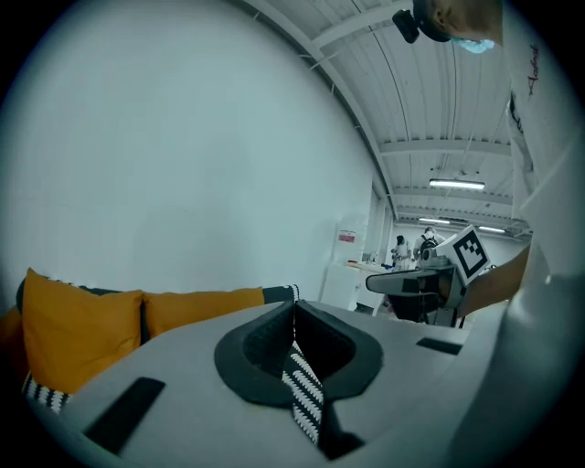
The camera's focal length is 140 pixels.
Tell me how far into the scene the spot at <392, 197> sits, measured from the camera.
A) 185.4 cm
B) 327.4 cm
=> B
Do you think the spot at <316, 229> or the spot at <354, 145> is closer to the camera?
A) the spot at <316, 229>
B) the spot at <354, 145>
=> A
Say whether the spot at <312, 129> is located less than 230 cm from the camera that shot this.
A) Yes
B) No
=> A
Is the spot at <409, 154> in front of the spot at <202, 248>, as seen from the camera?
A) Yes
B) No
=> B
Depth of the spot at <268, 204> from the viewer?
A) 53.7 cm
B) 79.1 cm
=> B
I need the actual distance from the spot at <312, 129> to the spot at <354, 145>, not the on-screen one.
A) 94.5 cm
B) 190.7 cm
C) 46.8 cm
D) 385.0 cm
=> A
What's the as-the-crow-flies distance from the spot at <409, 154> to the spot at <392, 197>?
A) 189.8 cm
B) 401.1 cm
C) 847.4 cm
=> A
